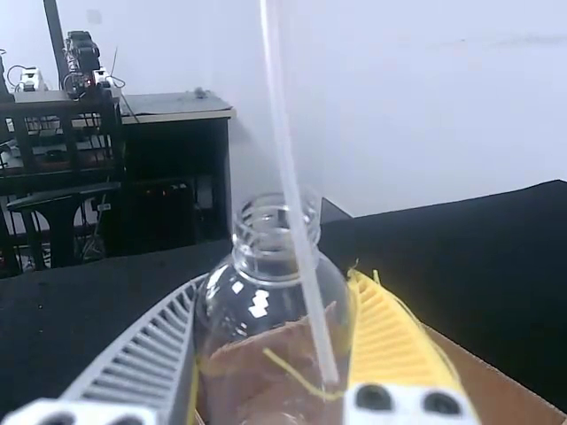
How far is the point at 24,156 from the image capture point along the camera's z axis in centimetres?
101.3

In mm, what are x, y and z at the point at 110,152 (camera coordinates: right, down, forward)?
(-444, -151, 1092)

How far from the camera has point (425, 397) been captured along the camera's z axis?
76 mm

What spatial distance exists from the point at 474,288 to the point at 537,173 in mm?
550

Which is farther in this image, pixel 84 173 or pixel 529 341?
pixel 84 173

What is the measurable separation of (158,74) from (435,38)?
1.136 meters

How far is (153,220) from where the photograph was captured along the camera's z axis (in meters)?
1.618

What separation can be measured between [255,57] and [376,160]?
0.785 metres

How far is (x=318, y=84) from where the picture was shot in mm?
1525

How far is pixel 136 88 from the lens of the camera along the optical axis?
1700mm

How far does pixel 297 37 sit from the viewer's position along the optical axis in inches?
62.68

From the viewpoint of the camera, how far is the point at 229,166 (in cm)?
187.9

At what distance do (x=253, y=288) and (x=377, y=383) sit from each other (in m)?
0.037

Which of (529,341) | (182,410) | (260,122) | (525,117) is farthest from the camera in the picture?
(260,122)

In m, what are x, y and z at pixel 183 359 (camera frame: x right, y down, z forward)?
(-0.021, 0.035, 0.092)

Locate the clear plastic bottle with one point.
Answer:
(266,311)

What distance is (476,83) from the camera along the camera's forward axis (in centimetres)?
93.4

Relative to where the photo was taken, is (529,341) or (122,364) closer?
(122,364)
